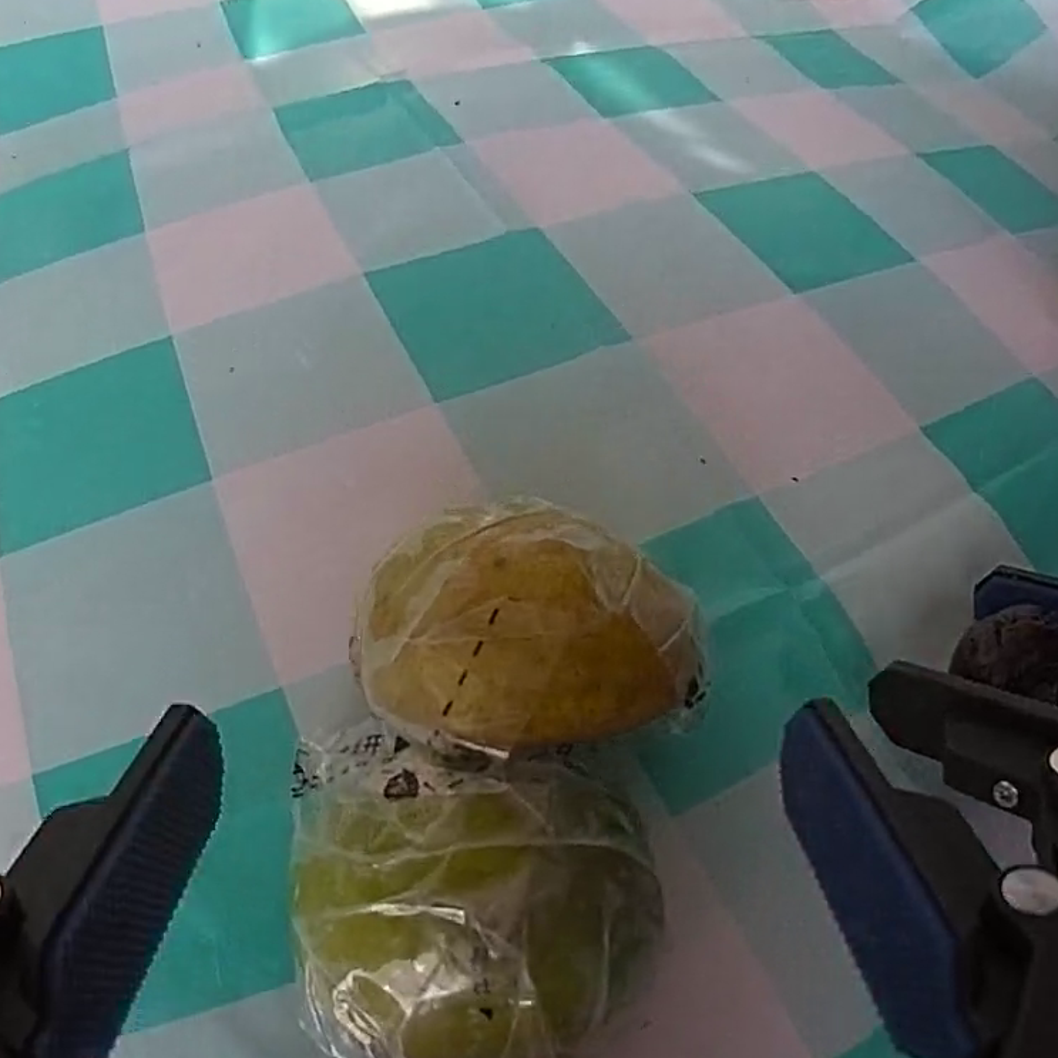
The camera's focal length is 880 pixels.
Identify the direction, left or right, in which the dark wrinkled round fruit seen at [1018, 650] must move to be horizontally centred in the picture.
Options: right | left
left

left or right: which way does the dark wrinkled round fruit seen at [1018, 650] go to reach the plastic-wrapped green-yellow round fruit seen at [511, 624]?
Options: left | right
left

